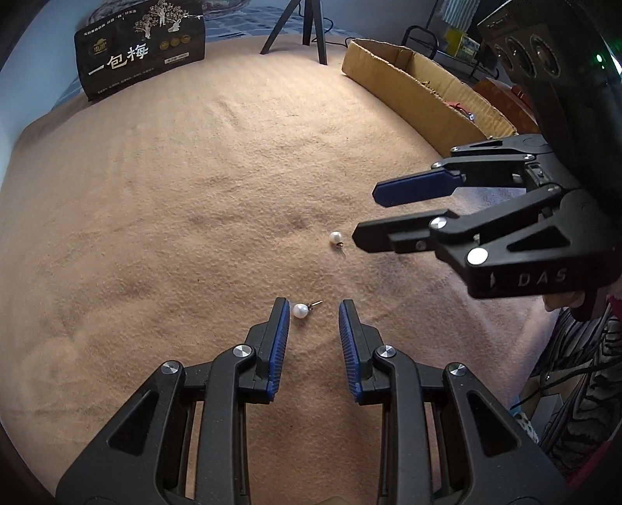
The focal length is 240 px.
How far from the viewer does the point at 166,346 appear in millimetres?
115

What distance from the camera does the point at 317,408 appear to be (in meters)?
0.115

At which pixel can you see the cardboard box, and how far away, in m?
(420, 93), 0.216 m

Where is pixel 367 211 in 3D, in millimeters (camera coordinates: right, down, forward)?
(43, -26, 182)

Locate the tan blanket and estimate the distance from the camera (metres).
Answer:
[194, 194], 0.165 metres

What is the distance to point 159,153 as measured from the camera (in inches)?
7.10

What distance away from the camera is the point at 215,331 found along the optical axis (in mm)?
127

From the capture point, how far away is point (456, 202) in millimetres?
209

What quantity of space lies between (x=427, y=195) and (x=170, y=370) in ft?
0.526

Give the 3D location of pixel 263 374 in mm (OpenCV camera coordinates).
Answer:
(-17, 44, 72)

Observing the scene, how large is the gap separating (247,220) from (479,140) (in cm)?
23.9

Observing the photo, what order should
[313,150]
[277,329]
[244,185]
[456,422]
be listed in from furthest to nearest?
[313,150], [244,185], [277,329], [456,422]

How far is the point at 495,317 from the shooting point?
0.157 meters

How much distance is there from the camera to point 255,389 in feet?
0.215

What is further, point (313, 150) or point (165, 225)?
point (313, 150)

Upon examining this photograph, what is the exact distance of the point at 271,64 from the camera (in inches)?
11.91

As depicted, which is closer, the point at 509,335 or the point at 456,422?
the point at 456,422

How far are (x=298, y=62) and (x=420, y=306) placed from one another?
40.3 centimetres

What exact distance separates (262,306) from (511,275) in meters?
0.127
